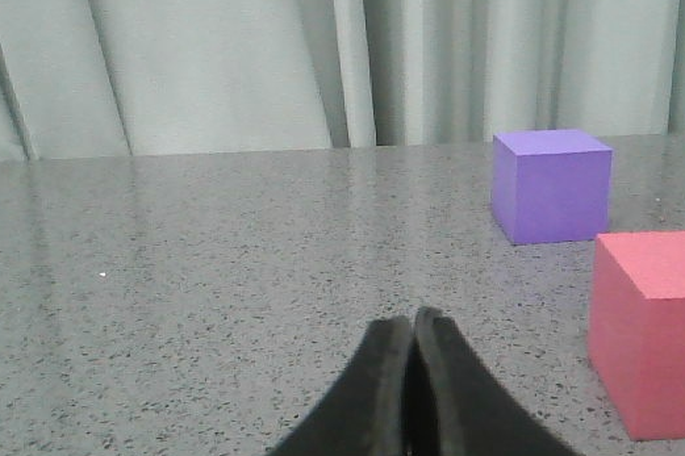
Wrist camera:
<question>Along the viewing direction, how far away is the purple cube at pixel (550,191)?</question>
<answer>Around 40.1 cm.</answer>
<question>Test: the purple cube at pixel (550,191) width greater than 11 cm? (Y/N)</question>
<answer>N</answer>
